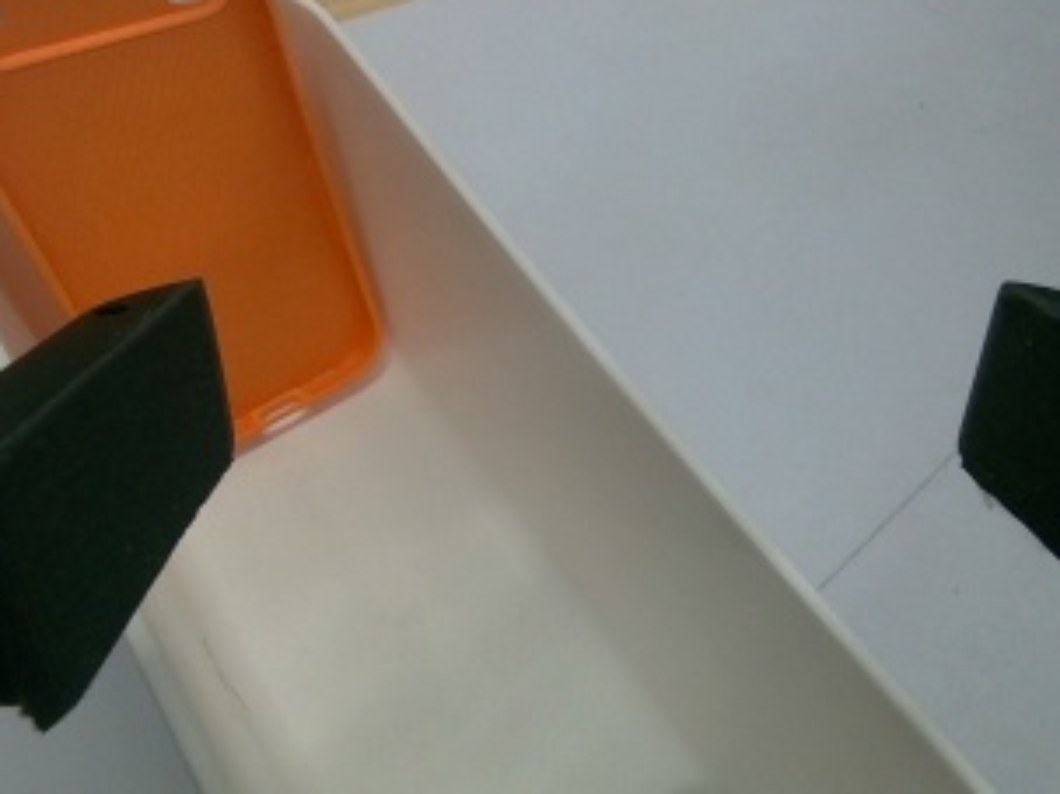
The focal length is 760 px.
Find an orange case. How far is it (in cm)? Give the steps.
Location: (120, 103)
Edge pixels: (8, 215), (294, 83)
Size in the image = √((294 − 8)² + (215 − 83)²) = 315 px
Physical size ≈ 7.3 cm
Depth = focal length × physical size / size in the image = 760 × 7.3 / 315 = 17.6 cm
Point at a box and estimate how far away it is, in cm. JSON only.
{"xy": [470, 606], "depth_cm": 21.1}
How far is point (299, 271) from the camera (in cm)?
21.6
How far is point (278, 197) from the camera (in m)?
0.205
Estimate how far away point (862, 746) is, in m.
0.139
